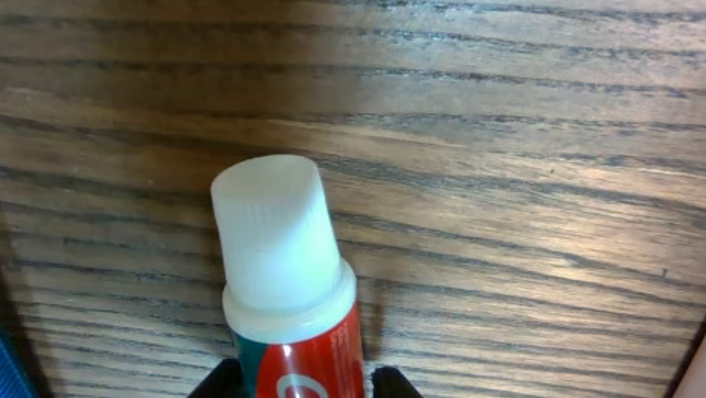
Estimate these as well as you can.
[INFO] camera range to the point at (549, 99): 8cm.
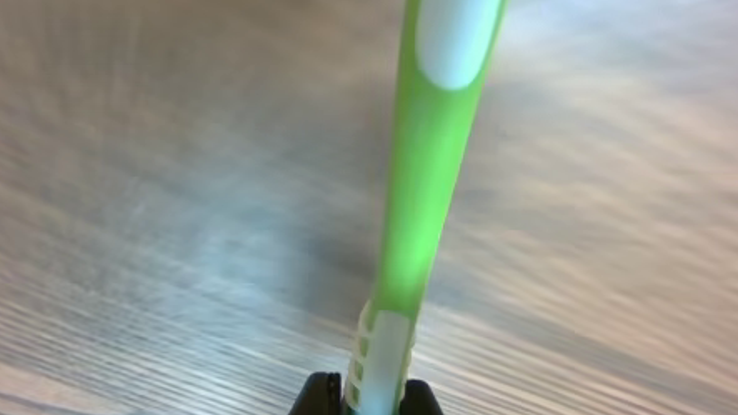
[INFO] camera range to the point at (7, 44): 13cm.
